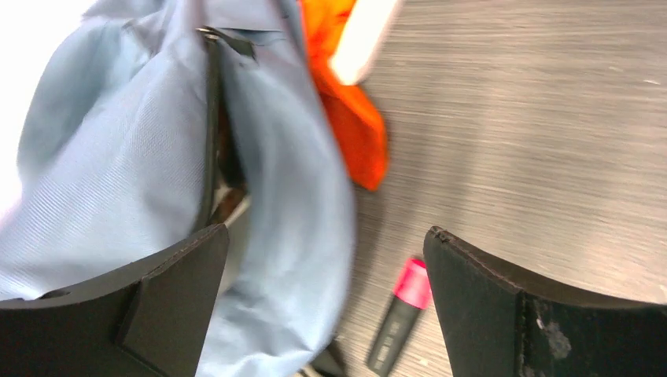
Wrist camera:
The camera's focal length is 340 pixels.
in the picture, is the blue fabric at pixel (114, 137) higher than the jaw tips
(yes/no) yes
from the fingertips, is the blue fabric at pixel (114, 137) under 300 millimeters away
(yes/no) yes
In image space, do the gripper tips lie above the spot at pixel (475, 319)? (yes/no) yes
